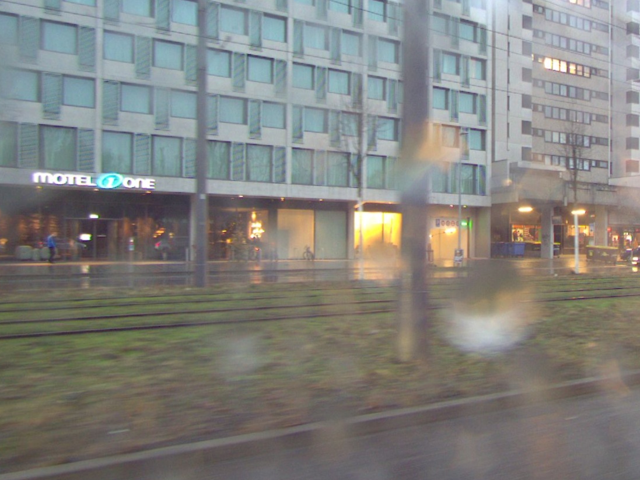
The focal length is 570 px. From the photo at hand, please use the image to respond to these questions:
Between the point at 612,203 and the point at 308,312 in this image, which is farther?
the point at 612,203

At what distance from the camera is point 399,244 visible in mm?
6029

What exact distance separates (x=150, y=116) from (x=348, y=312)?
29.9m

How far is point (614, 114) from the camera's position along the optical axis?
6847 cm

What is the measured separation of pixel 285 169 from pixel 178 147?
686 centimetres

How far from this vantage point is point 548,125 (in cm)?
6452

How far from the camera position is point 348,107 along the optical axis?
1828 centimetres

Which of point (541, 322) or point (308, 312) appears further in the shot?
point (308, 312)

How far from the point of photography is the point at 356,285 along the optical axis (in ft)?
46.5

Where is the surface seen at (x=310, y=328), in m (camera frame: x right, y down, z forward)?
(-0.12, 1.18, 8.07)

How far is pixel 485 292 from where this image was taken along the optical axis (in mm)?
12069

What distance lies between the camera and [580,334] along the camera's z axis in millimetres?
7246

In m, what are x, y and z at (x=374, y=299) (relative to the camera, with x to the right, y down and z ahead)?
(1.08, 1.10, 11.05)

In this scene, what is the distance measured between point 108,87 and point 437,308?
30840 millimetres

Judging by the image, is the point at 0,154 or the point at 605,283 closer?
the point at 605,283

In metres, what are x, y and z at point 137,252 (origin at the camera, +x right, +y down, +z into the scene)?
(-11.28, 0.72, 37.88)

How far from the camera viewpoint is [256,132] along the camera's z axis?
38.5 metres

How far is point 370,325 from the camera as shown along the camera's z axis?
821 cm

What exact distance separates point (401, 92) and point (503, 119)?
57.0 meters

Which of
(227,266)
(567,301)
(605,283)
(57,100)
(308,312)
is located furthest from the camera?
(57,100)

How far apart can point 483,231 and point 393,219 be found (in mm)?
42808

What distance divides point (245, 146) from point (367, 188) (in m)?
9.17

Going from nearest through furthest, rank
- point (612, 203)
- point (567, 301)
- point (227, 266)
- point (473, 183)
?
point (567, 301)
point (227, 266)
point (473, 183)
point (612, 203)
